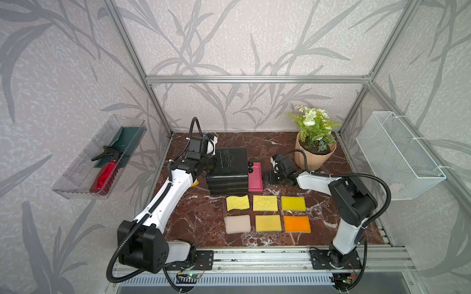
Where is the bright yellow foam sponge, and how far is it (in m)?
(297, 203), 0.901 m
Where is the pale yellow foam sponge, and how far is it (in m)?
(264, 223), 0.833 m
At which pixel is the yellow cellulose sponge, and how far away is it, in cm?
(260, 203), 90.1 cm
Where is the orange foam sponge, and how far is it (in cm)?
(293, 224), 84.2 cm
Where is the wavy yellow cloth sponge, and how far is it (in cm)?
(233, 202), 89.4 cm
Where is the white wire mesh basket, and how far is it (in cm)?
(403, 166), 63.6 cm
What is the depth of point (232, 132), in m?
1.232
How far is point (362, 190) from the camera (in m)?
0.518
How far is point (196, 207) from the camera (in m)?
0.901
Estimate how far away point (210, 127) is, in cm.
124.4
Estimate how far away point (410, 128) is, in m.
0.729
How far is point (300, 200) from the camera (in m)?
0.909
